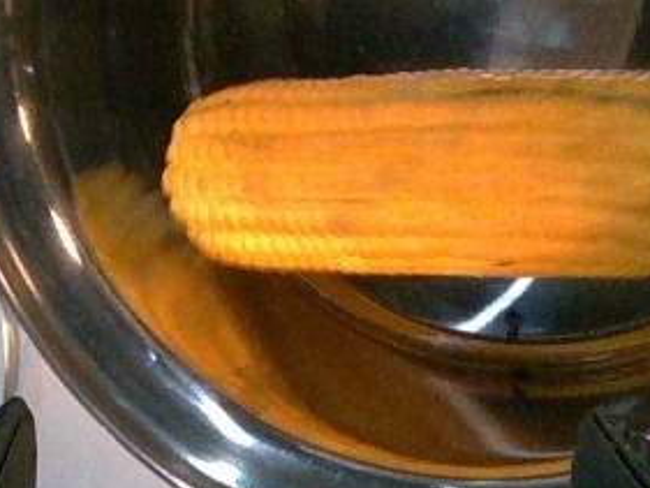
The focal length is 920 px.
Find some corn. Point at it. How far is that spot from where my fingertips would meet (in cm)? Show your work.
Where the fingertips would meet: pixel (299, 437), depth ≈ 10.0 cm
Corn: pixel (445, 172), depth ≈ 20.5 cm
Ahead = object depth - fingertip depth = 20.5 - 10.0 = 10.5 cm
Right of the fingertips ≈ 4.1 cm
Down from the fingertips ≈ -3.6 cm
Total distance = √(ahead² + right² + down²) = √(10.5² + 4.1² + (-3.6)²) = 11.8 cm
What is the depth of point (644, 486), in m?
0.086
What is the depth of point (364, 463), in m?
0.195
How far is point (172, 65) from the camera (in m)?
0.286
